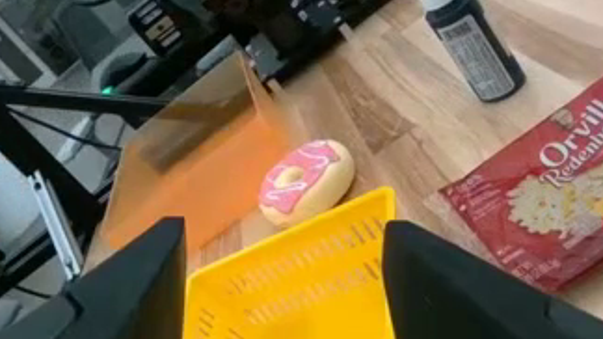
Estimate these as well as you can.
### Tell me how far into the scene the surface at (376, 304) sits, measured from the camera.
Approximately 35.9 cm

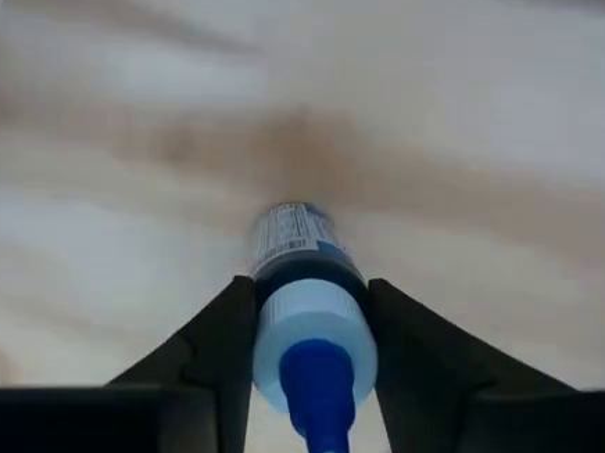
### Tell me how far into the scene the surface at (408, 171) sits, measured from the camera.
Approximately 18.1 cm

